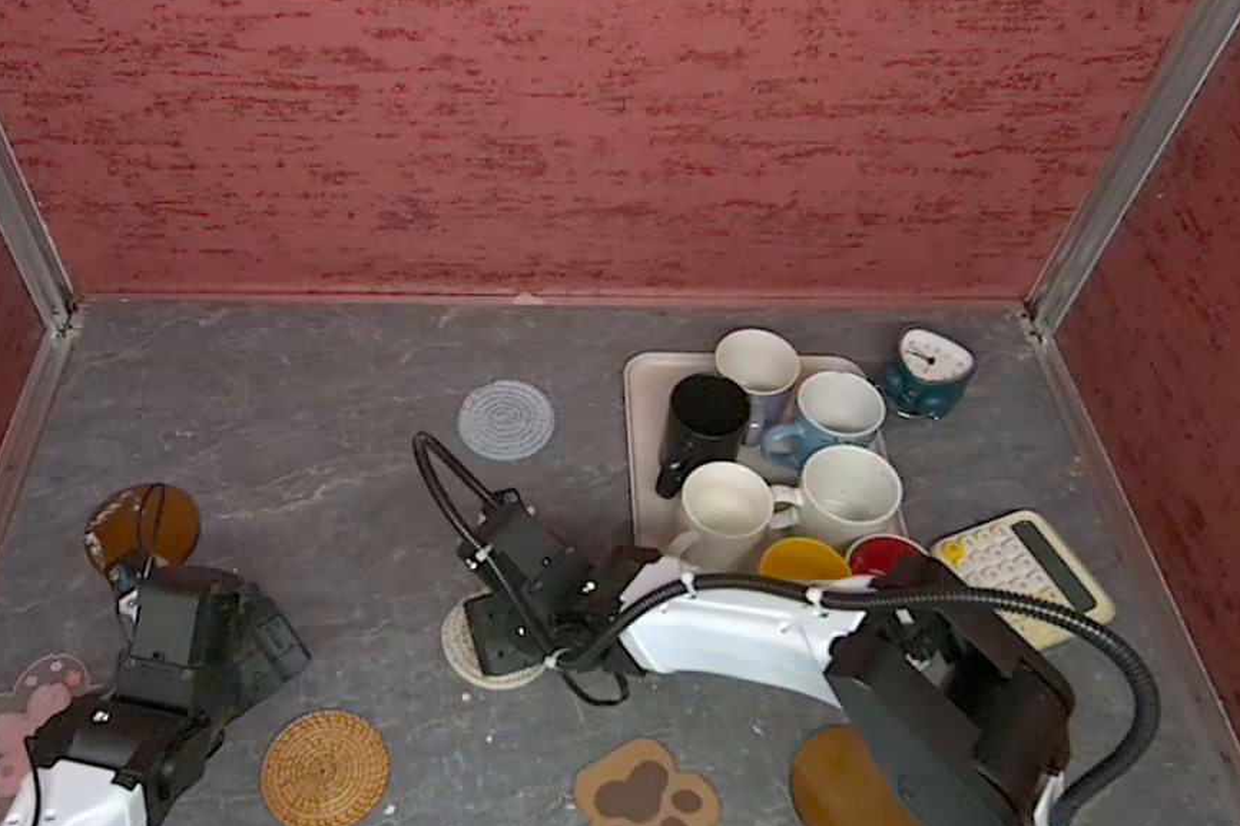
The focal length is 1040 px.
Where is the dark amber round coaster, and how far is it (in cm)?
(125, 521), 105.7 cm
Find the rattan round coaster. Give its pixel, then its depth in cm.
(322, 772), 88.6 cm
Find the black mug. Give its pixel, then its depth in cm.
(712, 417), 105.0 cm
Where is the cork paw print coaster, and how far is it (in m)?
(650, 819), 0.859 m
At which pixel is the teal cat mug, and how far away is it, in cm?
(930, 370), 112.0 cm
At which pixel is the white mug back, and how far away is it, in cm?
(756, 357), 109.6 cm
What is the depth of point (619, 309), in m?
1.25
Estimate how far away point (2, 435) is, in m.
1.18
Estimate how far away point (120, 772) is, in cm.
57.2
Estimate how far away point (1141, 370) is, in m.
1.10
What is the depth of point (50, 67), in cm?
103.6
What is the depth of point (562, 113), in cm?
105.5
